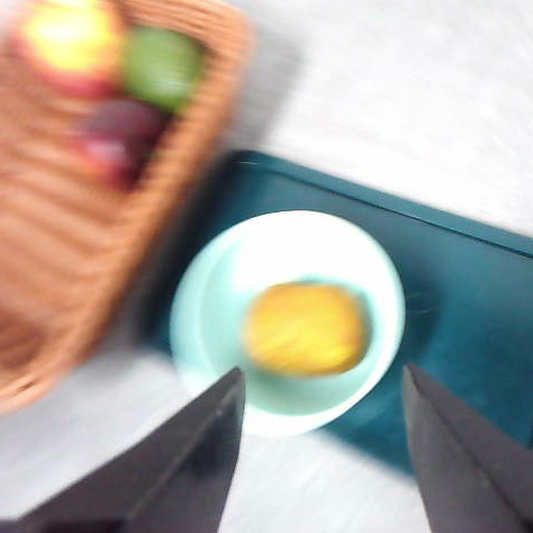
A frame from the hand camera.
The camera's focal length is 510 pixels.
the yellow-brown fruit, width
(Unit: mm)
54 mm
Depth reading at the yellow-brown fruit (mm)?
337 mm
